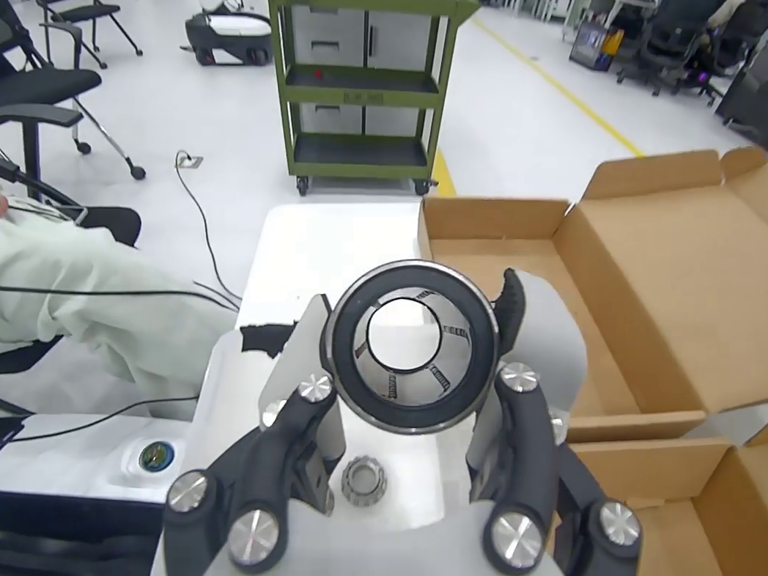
- Of the small toothed bearing and the green cart, which is a longer way from the camera?
- The green cart
